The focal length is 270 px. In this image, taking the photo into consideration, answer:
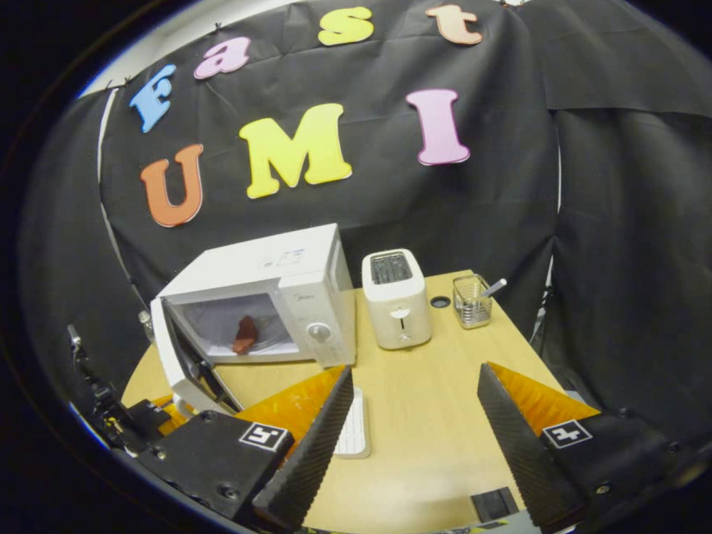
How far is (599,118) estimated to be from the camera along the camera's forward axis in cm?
36.9

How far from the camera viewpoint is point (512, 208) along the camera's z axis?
0.766 metres

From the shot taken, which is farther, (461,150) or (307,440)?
(461,150)

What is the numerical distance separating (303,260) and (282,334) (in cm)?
24.8

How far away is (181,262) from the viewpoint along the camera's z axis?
3.001ft

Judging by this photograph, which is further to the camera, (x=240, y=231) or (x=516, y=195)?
(x=240, y=231)

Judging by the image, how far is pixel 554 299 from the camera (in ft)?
2.871

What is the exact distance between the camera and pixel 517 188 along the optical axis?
731mm

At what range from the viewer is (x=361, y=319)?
68.3 cm

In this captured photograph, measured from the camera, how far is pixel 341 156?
0.768 meters

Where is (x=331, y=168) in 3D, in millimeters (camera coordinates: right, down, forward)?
(-90, -356, 784)

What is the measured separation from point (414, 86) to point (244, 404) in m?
1.085

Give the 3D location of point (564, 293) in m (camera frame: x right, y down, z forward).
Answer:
(0.803, 0.121, 0.780)

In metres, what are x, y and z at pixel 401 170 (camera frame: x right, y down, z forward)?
(0.133, -0.343, 0.760)

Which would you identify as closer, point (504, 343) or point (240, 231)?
point (504, 343)

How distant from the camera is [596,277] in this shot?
1.920 feet

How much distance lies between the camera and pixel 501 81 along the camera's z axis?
1.844ft

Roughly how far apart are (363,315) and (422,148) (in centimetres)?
59.4

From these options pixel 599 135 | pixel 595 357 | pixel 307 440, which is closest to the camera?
pixel 307 440

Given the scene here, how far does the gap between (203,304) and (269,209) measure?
412 millimetres

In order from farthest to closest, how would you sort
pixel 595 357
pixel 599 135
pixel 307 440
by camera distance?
pixel 595 357 → pixel 599 135 → pixel 307 440

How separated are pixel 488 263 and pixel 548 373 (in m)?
0.585

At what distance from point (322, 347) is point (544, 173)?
3.016 ft
